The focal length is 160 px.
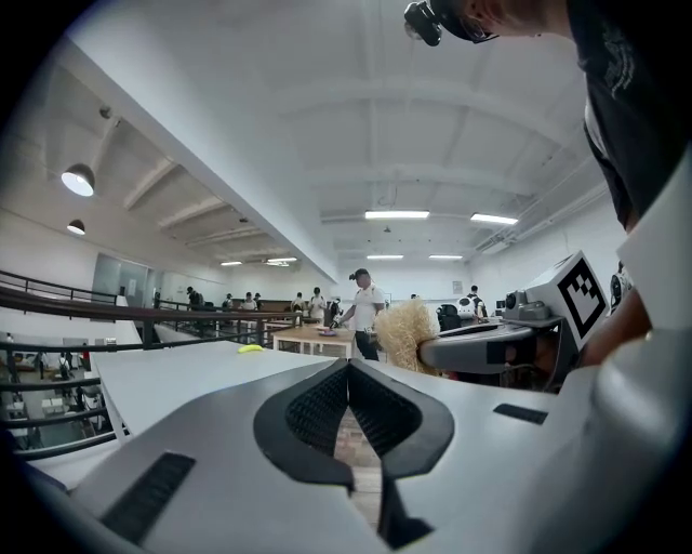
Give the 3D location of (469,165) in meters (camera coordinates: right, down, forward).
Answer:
(2.410, -2.232, 2.367)

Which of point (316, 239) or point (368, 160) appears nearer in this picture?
point (368, 160)

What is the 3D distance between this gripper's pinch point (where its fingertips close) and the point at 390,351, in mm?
69

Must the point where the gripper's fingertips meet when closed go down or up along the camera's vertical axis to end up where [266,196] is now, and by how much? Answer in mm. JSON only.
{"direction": "up", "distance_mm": 1147}

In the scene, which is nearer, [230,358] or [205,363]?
[205,363]

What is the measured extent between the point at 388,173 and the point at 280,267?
15.753 ft

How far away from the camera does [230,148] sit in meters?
1.188

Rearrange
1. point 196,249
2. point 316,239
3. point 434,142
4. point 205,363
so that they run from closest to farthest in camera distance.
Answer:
point 205,363, point 434,142, point 316,239, point 196,249

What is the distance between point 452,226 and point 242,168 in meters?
5.185

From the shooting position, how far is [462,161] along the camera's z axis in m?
2.348

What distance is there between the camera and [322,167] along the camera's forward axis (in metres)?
2.789

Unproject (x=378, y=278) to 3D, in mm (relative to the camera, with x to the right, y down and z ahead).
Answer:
(1214, -8, 6049)

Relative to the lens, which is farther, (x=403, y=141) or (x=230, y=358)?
(x=403, y=141)

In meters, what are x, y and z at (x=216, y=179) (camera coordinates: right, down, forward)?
(-1.195, -0.922, 1.135)

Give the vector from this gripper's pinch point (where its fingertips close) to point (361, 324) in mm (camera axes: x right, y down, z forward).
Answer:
(209, 598, 2189)

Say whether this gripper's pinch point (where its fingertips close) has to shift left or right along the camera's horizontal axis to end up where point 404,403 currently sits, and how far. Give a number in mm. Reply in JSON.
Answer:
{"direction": "right", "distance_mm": 19}

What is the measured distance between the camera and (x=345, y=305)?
609.3 cm

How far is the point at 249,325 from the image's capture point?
3.716 metres

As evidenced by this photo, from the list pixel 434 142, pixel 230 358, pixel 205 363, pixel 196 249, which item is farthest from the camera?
pixel 196 249

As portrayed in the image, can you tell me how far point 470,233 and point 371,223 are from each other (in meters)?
3.342

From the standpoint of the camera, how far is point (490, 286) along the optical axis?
15.892 ft

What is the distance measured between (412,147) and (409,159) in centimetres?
25.2

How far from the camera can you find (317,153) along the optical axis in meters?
2.498

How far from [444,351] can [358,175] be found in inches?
141.18

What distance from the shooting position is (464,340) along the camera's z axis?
11.8 cm

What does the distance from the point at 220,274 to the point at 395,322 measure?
7.490m

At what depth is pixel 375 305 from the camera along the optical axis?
228.2 centimetres
